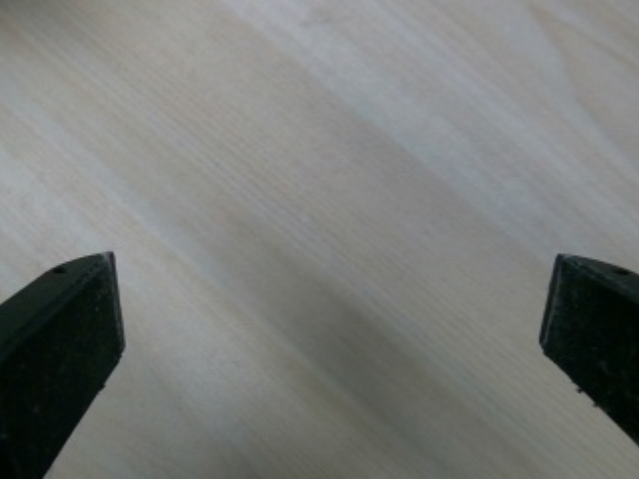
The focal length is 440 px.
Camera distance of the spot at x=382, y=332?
About 15.3cm
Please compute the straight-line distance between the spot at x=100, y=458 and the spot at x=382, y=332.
About 11.0cm
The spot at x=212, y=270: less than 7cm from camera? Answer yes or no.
No
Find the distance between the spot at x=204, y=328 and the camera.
About 15.2cm
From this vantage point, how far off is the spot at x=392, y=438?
About 15.2cm
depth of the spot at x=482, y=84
About 15.8cm
